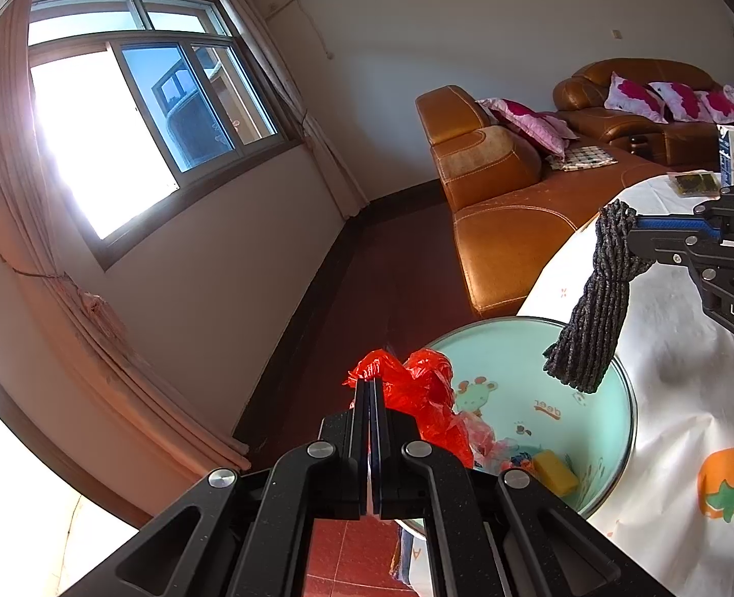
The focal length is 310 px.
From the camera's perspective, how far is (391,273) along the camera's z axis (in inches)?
72.55

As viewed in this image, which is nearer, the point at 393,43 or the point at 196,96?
the point at 196,96

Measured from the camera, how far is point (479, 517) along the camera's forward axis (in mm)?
51

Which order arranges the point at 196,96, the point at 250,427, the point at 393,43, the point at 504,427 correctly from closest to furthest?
1. the point at 504,427
2. the point at 250,427
3. the point at 196,96
4. the point at 393,43

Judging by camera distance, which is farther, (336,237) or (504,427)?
(336,237)

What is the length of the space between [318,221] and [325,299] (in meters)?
0.610

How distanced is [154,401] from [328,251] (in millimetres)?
1662

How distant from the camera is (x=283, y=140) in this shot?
81.73 inches

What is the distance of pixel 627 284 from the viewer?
0.143 metres

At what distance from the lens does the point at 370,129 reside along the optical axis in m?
2.367

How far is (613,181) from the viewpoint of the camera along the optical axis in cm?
81.7

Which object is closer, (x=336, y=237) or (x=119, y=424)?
(x=119, y=424)

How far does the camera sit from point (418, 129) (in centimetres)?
231.9

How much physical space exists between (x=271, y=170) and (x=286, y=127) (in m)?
0.634

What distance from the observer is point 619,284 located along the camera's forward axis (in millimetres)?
144

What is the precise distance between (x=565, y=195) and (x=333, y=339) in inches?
47.67

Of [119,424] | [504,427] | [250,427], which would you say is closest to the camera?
[504,427]

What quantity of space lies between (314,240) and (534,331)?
1895mm

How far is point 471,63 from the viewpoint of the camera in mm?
1905

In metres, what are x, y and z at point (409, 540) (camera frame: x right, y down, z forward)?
(0.058, 0.326, 0.331)

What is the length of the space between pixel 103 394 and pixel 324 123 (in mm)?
2504

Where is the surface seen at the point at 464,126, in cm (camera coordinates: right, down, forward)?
(42.3, -75.0, 117.8)

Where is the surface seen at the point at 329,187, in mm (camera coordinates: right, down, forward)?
(-299, -901, 2425)
